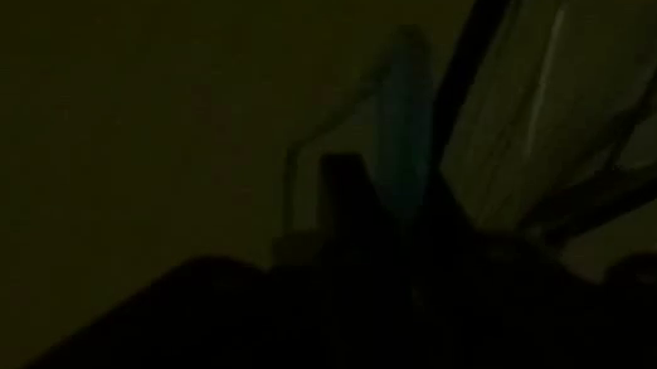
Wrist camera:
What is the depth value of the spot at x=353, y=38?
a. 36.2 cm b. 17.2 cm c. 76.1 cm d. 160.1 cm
c.
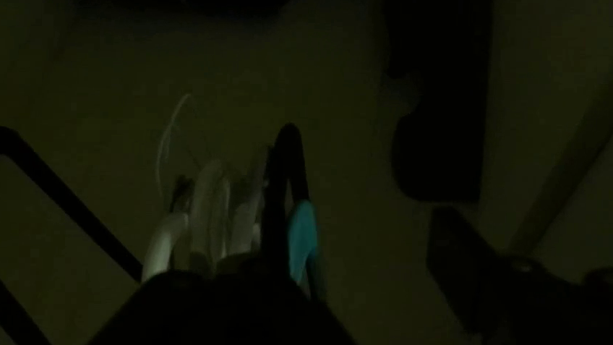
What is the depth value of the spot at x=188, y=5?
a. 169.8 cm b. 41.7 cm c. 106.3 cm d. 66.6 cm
c.
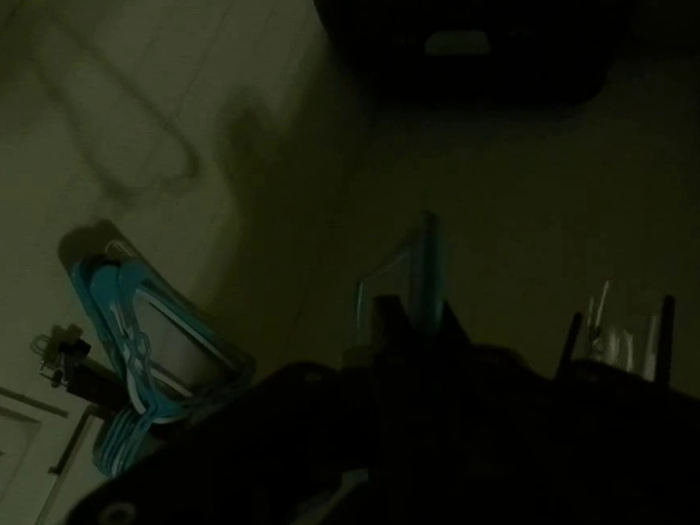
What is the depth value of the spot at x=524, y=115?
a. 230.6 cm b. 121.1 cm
b.
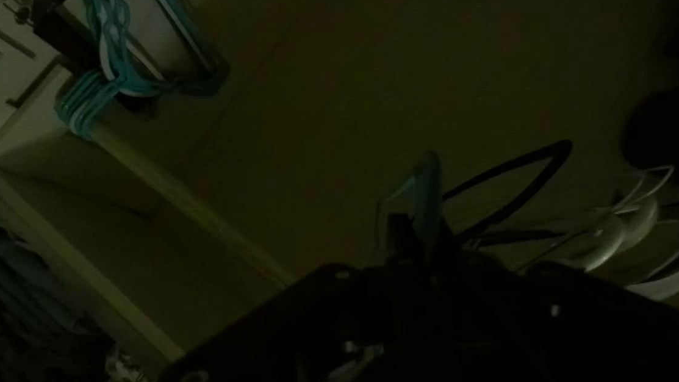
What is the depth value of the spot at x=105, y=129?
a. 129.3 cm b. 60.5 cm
b.
